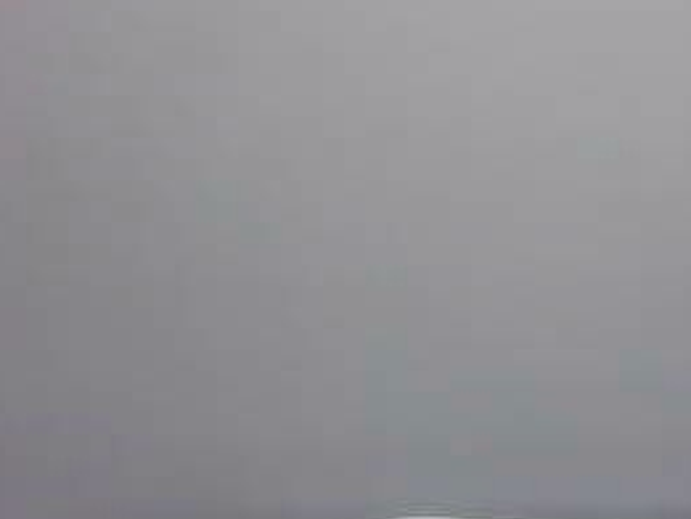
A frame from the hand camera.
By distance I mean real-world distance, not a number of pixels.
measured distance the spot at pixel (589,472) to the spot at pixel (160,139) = 0.401 m
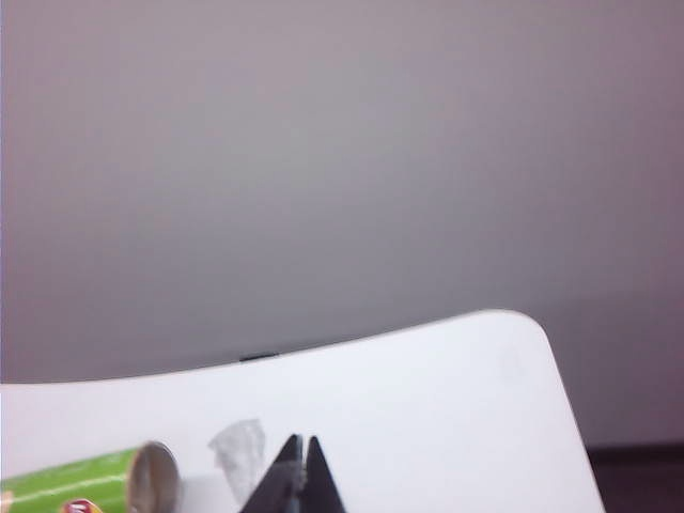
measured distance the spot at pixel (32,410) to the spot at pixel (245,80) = 0.516 m
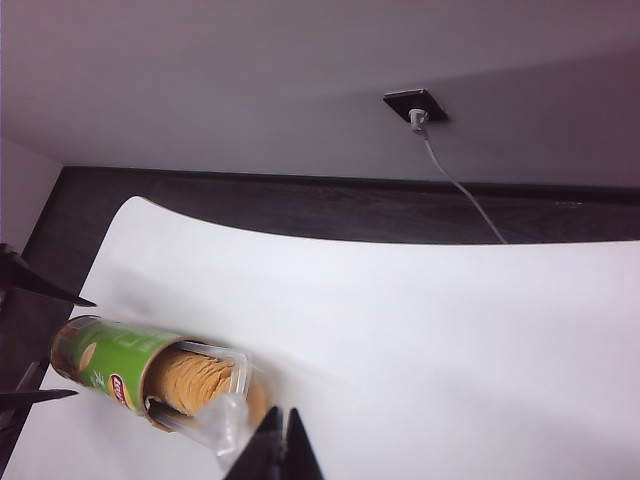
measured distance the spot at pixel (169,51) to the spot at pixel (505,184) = 0.774 m
